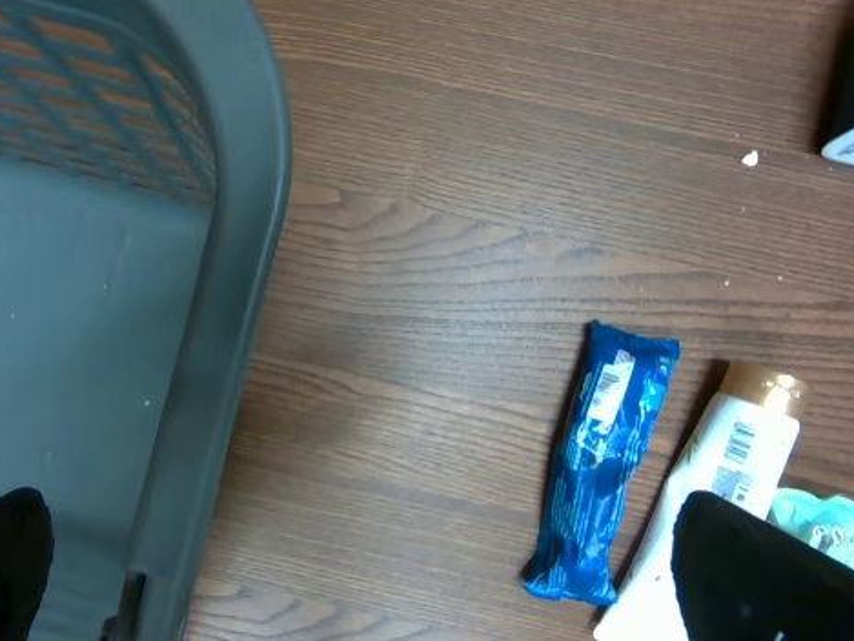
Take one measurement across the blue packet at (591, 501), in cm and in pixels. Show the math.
Real span ≈ 17.9 cm
Edges: (567, 598), (635, 335)
Span in pixels = √((635 - 567)² + (598 - 335)²) = 272 px
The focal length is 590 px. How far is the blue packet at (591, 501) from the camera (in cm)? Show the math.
Depth = focal length · real span / span in pixels = 590 · 17.9 / 272 = 38.8 cm
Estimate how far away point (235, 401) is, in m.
0.131
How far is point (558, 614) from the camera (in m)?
0.411
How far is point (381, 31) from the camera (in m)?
0.416
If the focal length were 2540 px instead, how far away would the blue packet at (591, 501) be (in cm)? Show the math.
Depth = focal length · real span / span in pixels = 2540 · 17.9 / 272 = 167.2 cm
